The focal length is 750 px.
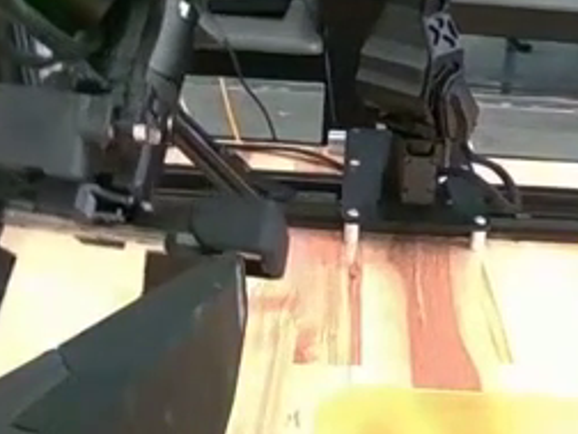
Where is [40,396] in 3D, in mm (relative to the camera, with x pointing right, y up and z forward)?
(-21, -15, 69)

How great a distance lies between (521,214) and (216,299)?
0.585 meters

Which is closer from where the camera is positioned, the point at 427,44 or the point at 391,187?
the point at 427,44

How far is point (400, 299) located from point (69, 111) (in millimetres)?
307

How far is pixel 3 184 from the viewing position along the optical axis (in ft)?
1.066

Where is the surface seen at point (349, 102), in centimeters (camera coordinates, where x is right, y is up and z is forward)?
(8.6, 15.9, 101.6)

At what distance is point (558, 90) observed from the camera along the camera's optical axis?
3349 mm

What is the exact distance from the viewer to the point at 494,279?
1.872 feet

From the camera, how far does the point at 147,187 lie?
0.327 meters

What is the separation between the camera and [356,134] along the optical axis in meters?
0.726

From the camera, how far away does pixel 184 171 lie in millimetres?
694

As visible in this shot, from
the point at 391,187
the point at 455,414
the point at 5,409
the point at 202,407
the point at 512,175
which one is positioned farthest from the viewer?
the point at 512,175

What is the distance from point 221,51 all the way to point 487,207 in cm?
46.2

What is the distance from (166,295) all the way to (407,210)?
1.785 feet

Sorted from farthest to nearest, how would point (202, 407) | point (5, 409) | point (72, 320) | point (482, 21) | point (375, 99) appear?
point (482, 21) > point (375, 99) > point (72, 320) > point (202, 407) > point (5, 409)

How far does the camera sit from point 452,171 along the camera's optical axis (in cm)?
64.6

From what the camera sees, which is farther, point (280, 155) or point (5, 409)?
point (280, 155)

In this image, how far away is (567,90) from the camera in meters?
3.339

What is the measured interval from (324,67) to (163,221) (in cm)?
70.2

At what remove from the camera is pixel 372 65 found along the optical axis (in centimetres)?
56.8

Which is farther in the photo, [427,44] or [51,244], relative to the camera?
[51,244]

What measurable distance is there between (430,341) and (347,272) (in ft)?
0.327

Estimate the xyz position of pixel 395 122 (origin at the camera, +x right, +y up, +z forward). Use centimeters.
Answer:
(8.9, 7.8, 60.5)
